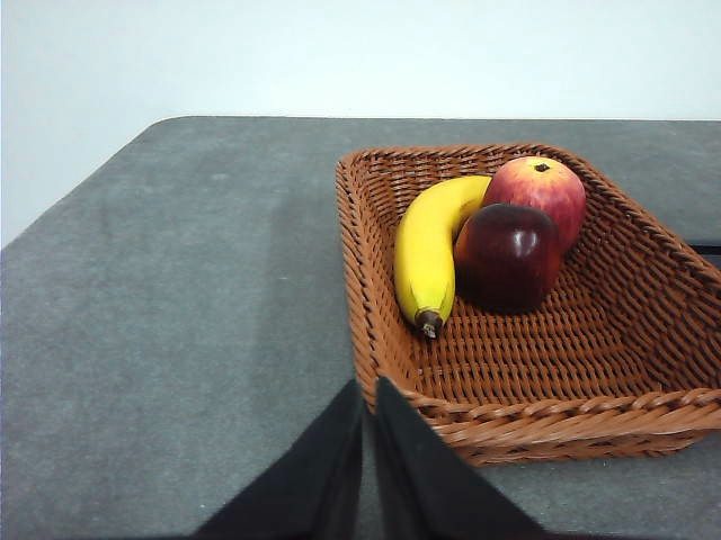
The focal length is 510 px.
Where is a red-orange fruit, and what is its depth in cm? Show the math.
Location: (540, 189)
Endpoints: (498, 168), (582, 222)
Span in the image = √((582 - 498)² + (222 - 168)²) = 100 px
Actual span ≈ 6.9 cm
Distance = focal length × actual span / span in the image = 510 × 6.9 / 100 = 35.2 cm
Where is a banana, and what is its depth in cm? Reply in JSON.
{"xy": [429, 253], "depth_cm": 31.8}
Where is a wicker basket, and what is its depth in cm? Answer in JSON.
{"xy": [531, 410], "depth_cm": 19.8}
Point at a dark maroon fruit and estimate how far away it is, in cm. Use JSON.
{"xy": [507, 253], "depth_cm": 30.4}
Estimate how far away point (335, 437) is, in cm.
9.2
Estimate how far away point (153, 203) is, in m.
0.49
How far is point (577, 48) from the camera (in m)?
0.69
